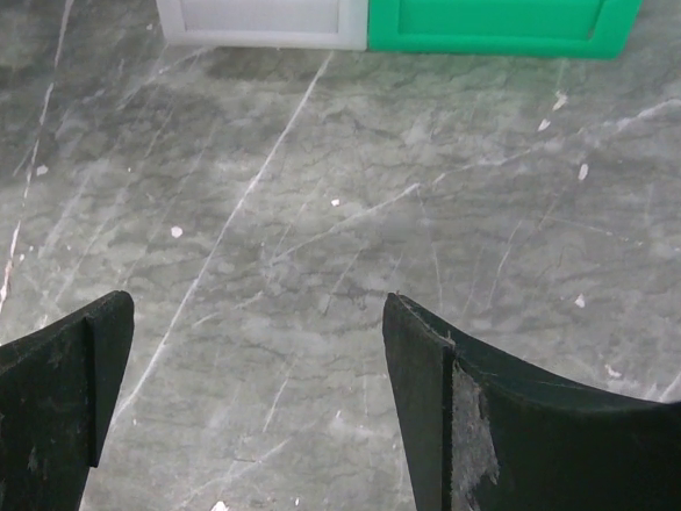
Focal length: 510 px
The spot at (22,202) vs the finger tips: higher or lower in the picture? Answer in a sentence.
In the picture, the spot at (22,202) appears higher than the finger tips.
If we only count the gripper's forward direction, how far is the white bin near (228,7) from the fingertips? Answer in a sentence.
The white bin near (228,7) is 7.7 in ahead.
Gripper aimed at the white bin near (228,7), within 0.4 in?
no
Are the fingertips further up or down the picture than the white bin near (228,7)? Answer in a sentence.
The fingertips are further down in the picture.
